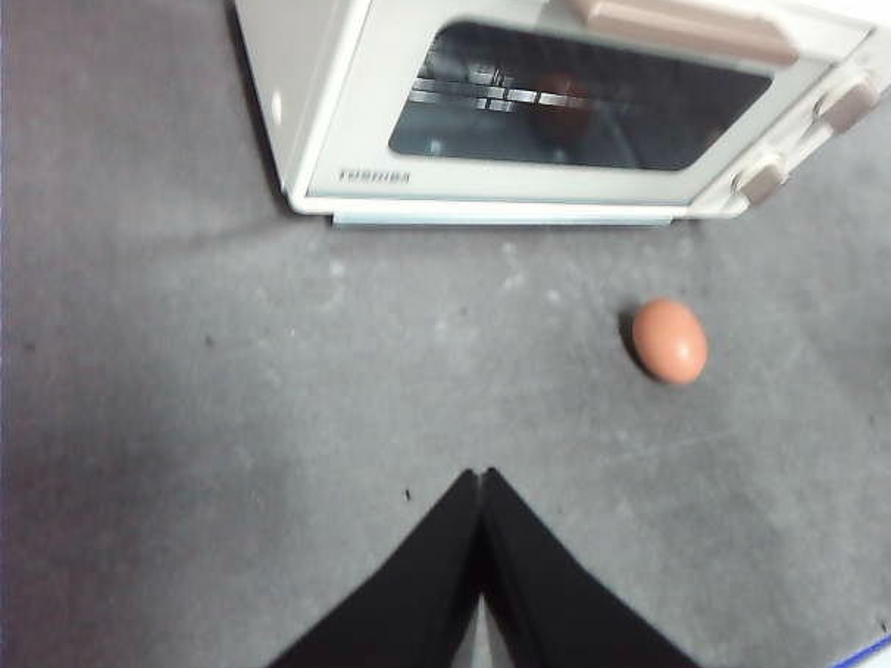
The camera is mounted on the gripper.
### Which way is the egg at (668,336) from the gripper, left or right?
Right

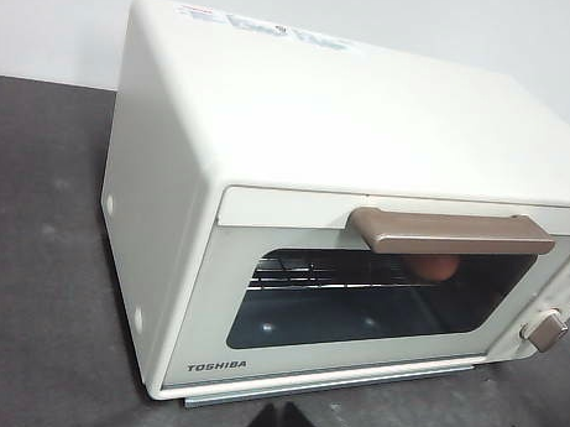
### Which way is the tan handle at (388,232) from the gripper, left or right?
Right

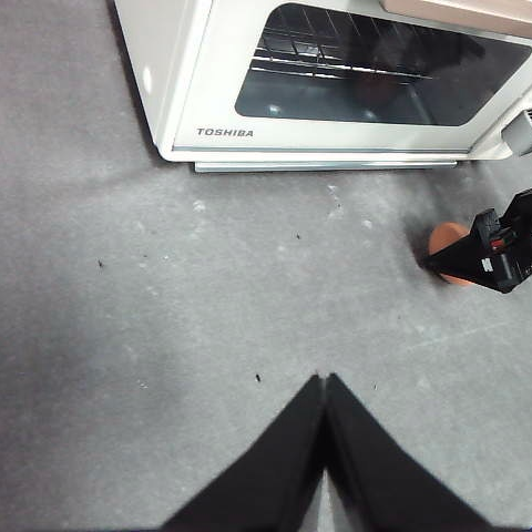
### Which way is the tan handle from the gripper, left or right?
Right

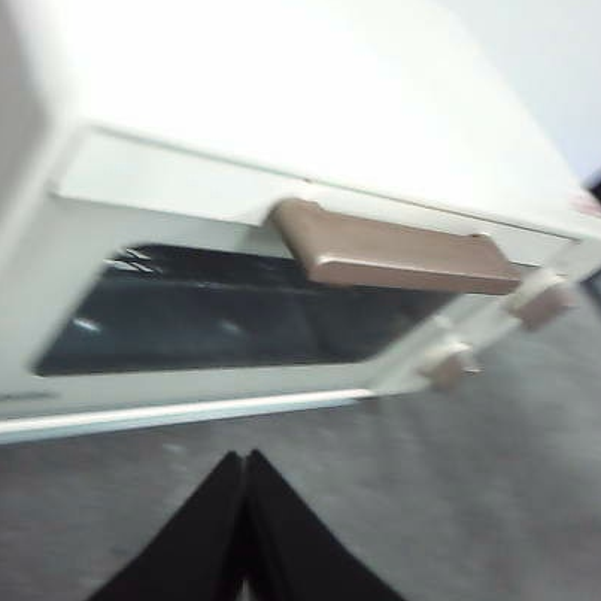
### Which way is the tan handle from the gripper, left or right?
Right

